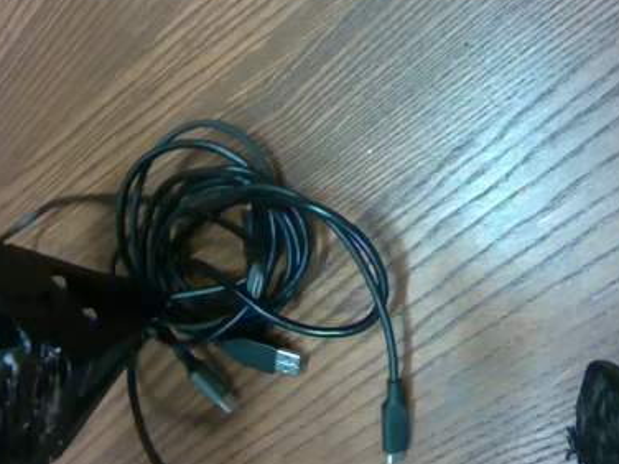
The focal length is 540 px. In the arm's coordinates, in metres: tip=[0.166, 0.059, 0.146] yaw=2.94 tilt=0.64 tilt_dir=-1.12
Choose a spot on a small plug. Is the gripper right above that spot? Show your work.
Small plug: pixel (394, 408)
Where the gripper would land: (467, 289)
Offset right in the picture ~ -0.032 m
Offset up in the picture ~ -0.054 m
Picture right, in the arm's axes = (cos(yaw), sin(yaw)) = (cos(2.94), sin(2.94)) = (-0.980, 0.200)
Picture up, in the arm's axes = (-sin(yaw), cos(yaw)) = (-0.200, -0.980)
Move = offset right * picture right + offset up * picture up = -0.032 * (-0.980, 0.200) + (-0.054) * (-0.200, -0.980) = (0.042, 0.047) m
Goal = tip + move = (0.166, 0.059) + (0.042, 0.047) = (0.208, 0.106) m
Length of the move = sqrt(0.042**2 + 0.047**2) = 0.063 m
Lined up (within 0.02 m)? 0.063 >= 0.02, so no
